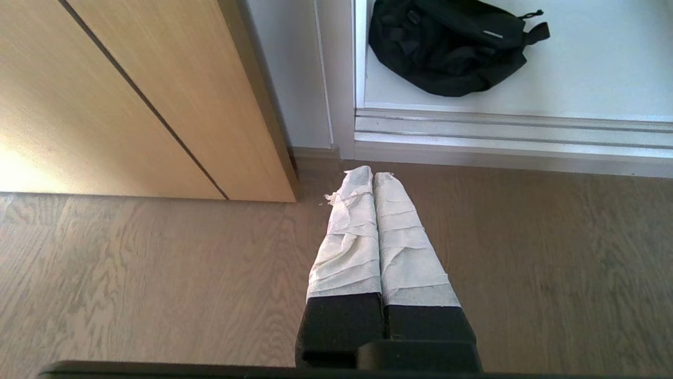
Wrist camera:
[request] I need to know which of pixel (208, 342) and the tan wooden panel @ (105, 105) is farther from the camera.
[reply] pixel (208, 342)
